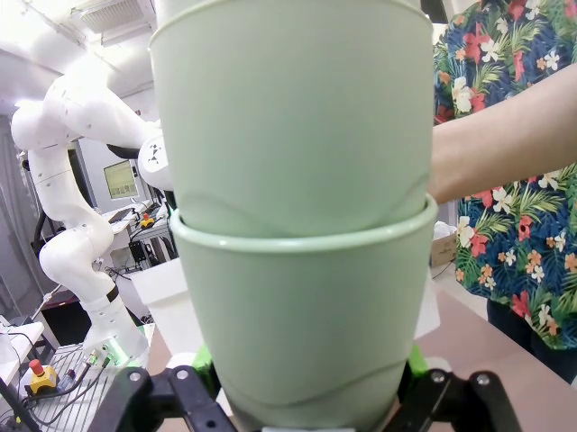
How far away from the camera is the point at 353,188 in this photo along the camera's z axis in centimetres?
6.1

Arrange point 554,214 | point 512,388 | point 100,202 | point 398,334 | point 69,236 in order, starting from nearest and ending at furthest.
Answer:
point 398,334
point 512,388
point 554,214
point 69,236
point 100,202

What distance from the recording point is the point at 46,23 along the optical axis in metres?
2.00

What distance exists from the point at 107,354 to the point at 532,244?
3.359ft

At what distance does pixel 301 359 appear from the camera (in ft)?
0.24

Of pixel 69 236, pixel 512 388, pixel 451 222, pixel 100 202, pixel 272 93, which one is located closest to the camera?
pixel 272 93

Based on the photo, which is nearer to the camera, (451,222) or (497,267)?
(497,267)

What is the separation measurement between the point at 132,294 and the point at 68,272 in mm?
1893

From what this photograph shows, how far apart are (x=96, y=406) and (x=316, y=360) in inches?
33.90

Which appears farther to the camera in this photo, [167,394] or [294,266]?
[167,394]

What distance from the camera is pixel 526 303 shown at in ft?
1.56

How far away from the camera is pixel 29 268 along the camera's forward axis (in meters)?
3.39

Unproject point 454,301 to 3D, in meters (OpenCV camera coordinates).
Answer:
(0.316, 0.139, 0.554)

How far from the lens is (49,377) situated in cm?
68.8

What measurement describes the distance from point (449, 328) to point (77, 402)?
90.0cm

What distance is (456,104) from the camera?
537 millimetres

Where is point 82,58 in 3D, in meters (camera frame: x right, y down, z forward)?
(-2.622, -2.167, 3.138)

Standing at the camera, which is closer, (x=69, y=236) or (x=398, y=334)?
(x=398, y=334)

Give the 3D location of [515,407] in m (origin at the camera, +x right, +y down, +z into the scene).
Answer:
(0.295, 0.233, 0.306)

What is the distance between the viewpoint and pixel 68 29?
234.5 cm

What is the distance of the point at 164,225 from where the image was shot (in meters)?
2.22

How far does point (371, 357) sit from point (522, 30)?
0.58 meters

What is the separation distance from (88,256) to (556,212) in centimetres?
96.6
